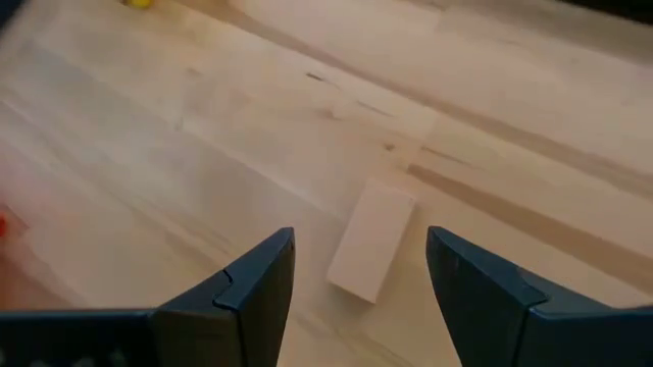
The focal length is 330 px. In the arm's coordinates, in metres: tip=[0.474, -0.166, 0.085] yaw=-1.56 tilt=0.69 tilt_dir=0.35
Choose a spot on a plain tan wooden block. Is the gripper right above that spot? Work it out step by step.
Plain tan wooden block: pixel (370, 243)
Going straight down, the gripper lands at: (388, 256)
Gap right in the image ~ -0.009 m
Gap up in the image ~ 0.007 m
Image right, in the arm's axes = (cos(yaw), sin(yaw)) = (cos(-1.56), sin(-1.56)) = (0.011, -1.000)
Image up, in the arm's axes = (-sin(yaw), cos(yaw)) = (1.000, 0.011)
Move = gap right * image right + gap up * image up = -0.009 * (0.011, -1.000) + 0.007 * (1.000, 0.011) = (0.007, 0.009) m
New position = tip + move = (0.474, -0.166) + (0.007, 0.009) = (0.481, -0.157) m
Distance to move = sqrt(0.007**2 + 0.009**2) = 0.011 m
Lined up (within 0.02 m)? 0.011 < 0.02, so yes
